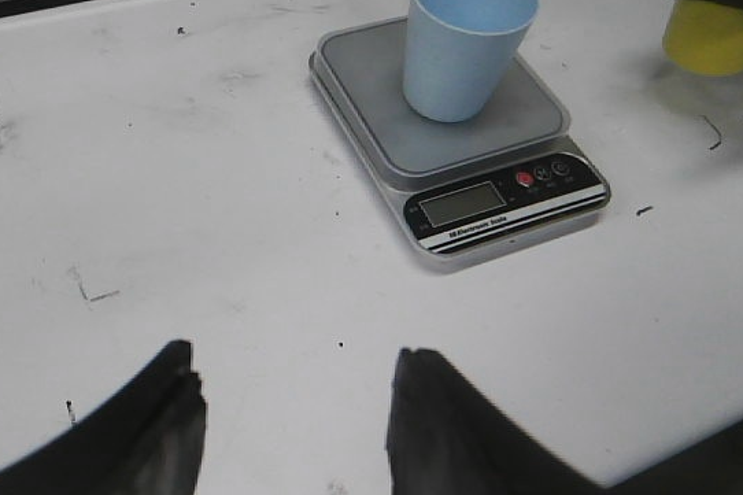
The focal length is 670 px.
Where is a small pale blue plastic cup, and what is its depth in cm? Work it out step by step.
Pixel: (472, 3)
Edges: (409, 12), (511, 63)
Span in pixels = sqrt((511 - 409)^2 + (63 - 12)^2) = 114 px
Actual span: about 7.0 cm
Depth = focal length * actual span / span in pixels = 670 * 7.0 / 114 = 41.1 cm
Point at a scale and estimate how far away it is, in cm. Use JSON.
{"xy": [488, 185], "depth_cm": 44.1}
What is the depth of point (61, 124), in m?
0.48
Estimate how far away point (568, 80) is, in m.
0.54
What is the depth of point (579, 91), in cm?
53.5
